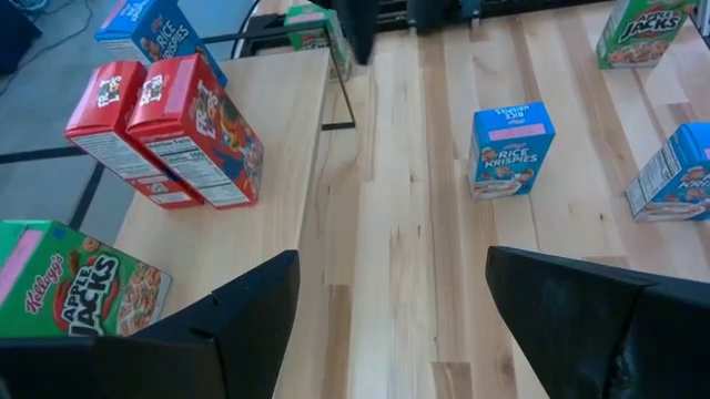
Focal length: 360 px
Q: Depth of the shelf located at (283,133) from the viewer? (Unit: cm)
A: 38.4 cm
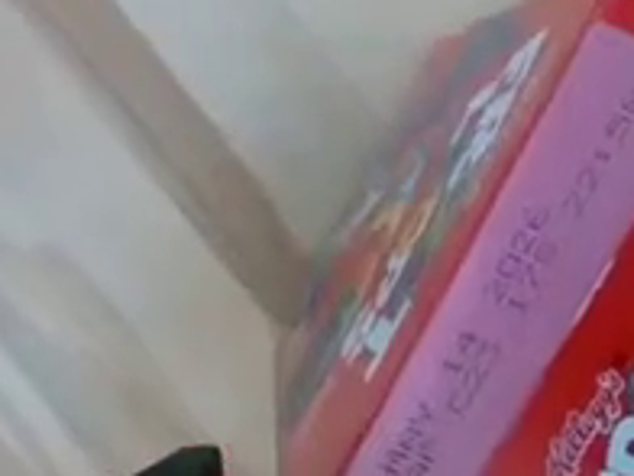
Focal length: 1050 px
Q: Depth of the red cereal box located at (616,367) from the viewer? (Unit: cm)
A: 9.8 cm
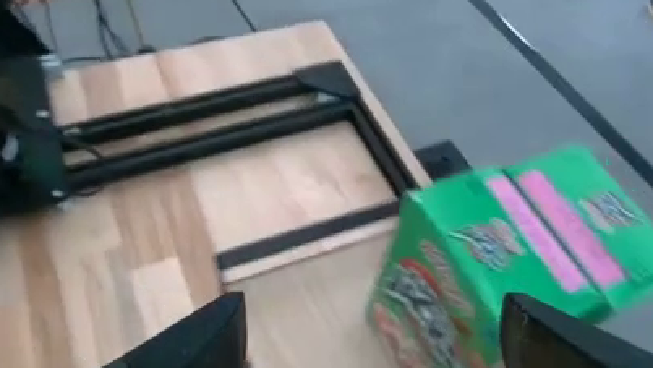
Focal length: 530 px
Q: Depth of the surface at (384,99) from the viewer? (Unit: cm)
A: 186.9 cm
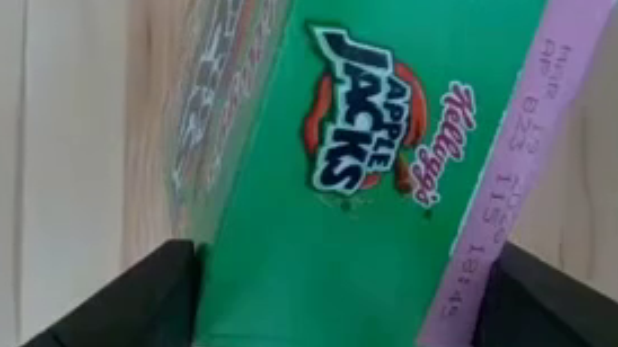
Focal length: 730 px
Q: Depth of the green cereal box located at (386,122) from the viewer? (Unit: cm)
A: 9.7 cm
